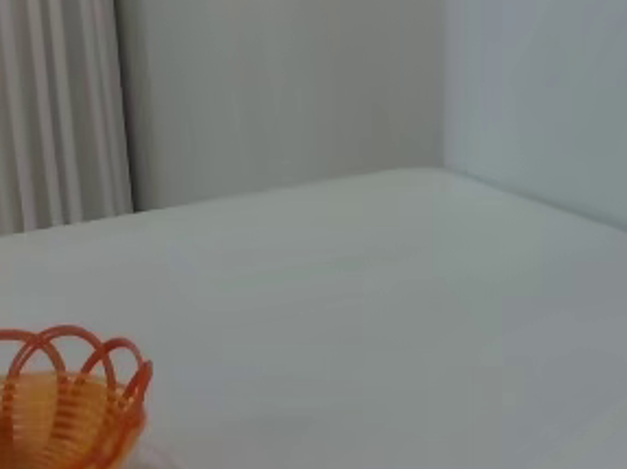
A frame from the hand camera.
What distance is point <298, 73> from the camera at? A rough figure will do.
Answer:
5ft.
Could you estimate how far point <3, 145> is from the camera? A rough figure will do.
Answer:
That's 6ft.
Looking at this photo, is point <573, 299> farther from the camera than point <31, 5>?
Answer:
No.
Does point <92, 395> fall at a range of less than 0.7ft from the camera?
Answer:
No.
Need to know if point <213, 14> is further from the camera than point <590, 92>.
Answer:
Yes.
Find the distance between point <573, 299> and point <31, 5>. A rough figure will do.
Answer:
About 4ft.
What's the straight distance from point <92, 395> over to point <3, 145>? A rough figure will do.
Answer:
They're about 4ft apart.
